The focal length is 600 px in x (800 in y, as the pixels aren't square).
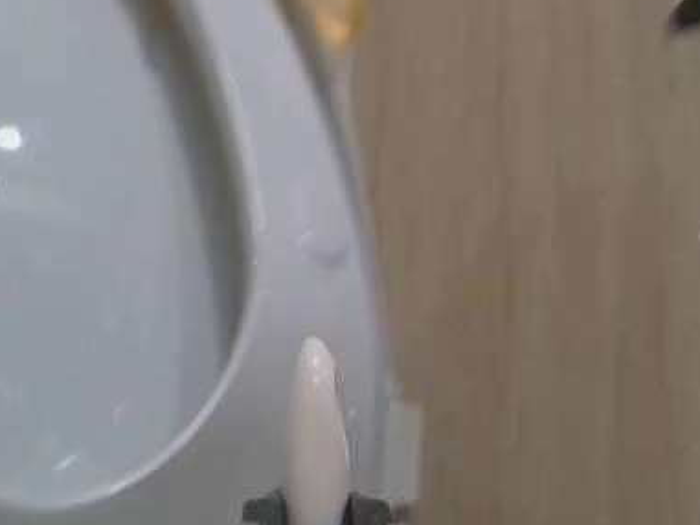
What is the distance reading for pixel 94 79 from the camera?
35.9 centimetres

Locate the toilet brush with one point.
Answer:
[315, 426]

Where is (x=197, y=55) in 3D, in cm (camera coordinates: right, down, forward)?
(-9.7, -9.6, 37.4)

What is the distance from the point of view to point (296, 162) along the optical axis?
1.205 feet

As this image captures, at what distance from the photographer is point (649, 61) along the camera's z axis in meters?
0.630

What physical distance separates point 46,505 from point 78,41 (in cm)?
22.3

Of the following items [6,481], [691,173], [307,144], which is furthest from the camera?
[691,173]

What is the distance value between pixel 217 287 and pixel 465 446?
435mm

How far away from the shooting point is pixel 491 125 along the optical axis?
767 millimetres

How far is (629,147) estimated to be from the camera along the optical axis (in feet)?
2.059

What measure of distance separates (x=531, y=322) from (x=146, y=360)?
471 mm

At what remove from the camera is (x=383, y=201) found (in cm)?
88.9

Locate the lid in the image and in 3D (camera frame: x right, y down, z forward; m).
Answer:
(11, 248), at (-0.176, -0.006, 0.293)

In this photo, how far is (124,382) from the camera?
30.7cm

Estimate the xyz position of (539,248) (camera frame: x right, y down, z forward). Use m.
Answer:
(0.205, -0.009, 0.683)

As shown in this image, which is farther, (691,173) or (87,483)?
(691,173)

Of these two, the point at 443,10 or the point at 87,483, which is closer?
the point at 87,483

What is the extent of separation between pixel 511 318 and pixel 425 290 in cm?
13.8

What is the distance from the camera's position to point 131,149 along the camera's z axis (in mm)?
360
